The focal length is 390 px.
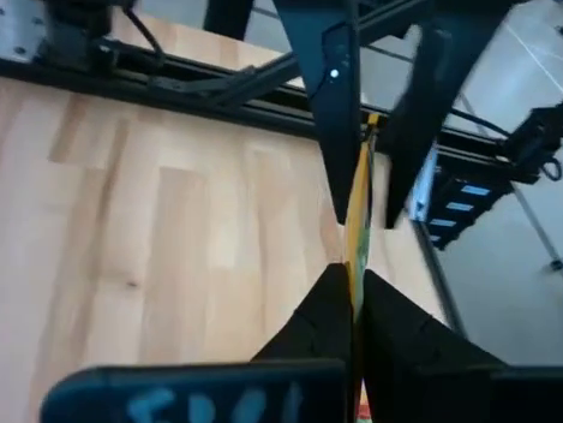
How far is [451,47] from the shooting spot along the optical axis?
0.09 m

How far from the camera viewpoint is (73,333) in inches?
10.48

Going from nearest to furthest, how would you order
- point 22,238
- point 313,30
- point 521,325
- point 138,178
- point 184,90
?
1. point 313,30
2. point 22,238
3. point 138,178
4. point 184,90
5. point 521,325

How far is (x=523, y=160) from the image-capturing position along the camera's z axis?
1.813 ft

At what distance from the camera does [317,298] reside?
0.08 meters

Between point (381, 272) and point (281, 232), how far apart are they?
0.11 m

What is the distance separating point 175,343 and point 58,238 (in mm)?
118

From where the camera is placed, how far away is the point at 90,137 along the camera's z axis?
0.37 m

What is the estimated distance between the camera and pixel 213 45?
52.9cm

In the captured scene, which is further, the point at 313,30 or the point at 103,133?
the point at 103,133

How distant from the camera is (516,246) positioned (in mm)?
1847

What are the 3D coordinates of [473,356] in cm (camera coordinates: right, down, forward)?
(3.1, 2.3, 5.8)

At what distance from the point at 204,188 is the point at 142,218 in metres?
0.07

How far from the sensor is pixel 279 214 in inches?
15.13

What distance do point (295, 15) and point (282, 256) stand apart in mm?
280

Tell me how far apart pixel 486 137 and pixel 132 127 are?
50.8 cm

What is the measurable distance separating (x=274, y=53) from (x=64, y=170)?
1.129ft

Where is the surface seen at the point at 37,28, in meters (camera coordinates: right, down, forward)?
(-0.231, -0.175, 0.396)

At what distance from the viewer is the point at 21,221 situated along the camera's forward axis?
0.30 meters

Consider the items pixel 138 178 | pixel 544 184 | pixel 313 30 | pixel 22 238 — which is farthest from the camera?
pixel 544 184

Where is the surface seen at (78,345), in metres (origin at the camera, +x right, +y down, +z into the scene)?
(-0.130, 0.087, 0.262)

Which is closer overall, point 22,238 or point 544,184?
point 22,238

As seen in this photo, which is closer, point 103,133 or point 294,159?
point 103,133
